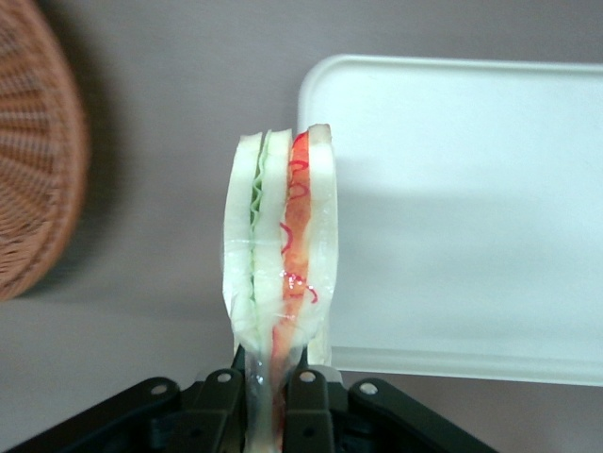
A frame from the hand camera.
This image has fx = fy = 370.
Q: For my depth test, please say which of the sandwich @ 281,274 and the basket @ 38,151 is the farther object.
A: basket
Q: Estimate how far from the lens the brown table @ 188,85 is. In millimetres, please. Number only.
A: 281
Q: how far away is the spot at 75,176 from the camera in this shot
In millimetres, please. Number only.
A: 248
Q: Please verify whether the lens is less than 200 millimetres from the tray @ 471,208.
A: No.
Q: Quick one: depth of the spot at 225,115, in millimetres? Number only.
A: 287
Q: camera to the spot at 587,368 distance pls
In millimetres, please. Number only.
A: 336
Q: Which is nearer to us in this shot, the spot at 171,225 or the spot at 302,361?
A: spot at 302,361
